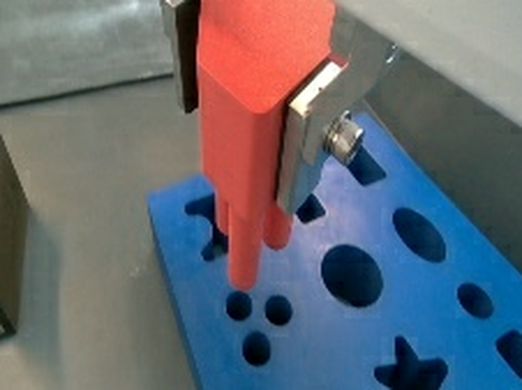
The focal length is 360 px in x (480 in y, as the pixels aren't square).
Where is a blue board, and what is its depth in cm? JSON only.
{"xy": [386, 347], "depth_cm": 22.5}
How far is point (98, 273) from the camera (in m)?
0.32
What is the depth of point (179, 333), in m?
0.29
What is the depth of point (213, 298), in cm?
24.6
